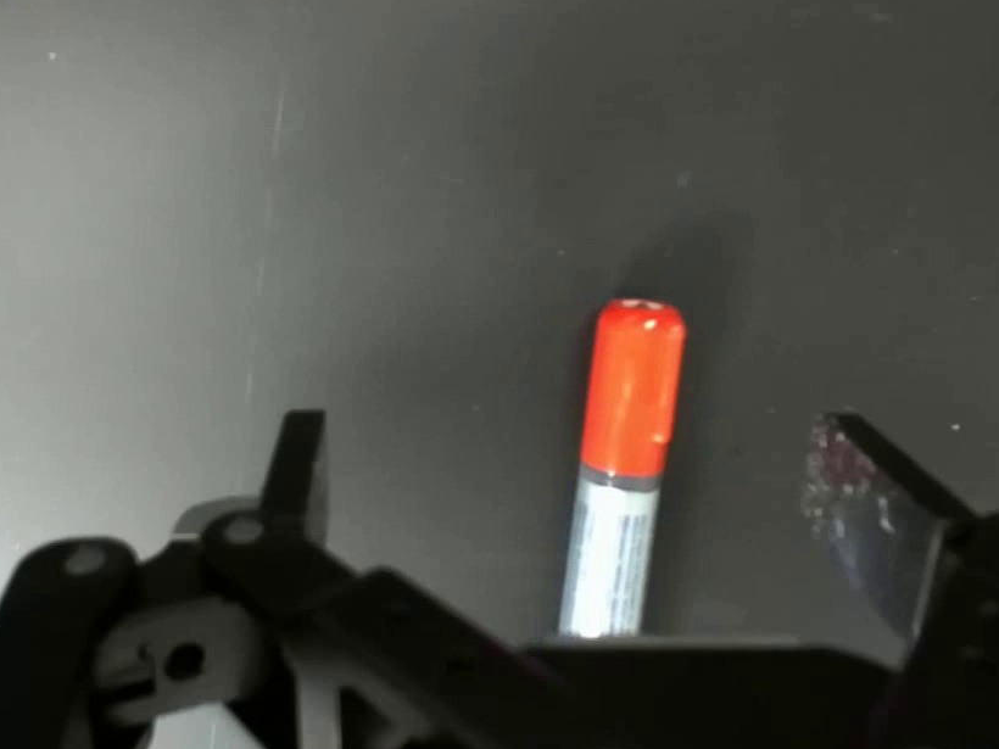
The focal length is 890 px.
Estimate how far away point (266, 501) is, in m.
0.125
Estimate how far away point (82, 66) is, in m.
0.183
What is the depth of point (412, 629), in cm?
8.9
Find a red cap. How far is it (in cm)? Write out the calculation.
Pixel: (636, 361)
Edges: (621, 474), (645, 301)
Size in pixels = √((645 − 621)² + (474 − 301)²) = 175 px
Physical size ≈ 3.7 cm
Depth = focal length × physical size ÷ size in pixels = 890 × 3.7 ÷ 175 = 18.8 cm
